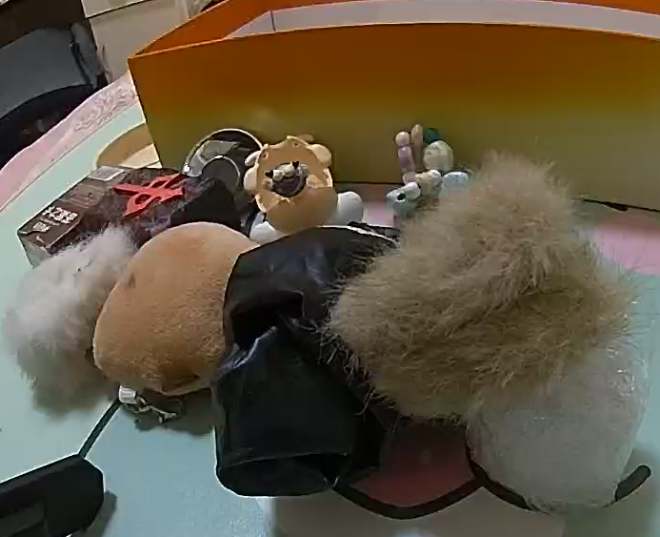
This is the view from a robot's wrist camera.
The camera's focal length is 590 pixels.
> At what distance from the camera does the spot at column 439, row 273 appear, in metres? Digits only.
0.085
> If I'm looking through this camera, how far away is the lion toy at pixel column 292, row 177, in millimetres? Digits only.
167
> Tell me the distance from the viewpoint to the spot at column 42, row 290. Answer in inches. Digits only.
7.0
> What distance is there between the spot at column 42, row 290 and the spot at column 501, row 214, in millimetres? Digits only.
152
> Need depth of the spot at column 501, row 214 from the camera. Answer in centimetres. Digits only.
8.6
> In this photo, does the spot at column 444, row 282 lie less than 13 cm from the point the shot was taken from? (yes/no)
Yes
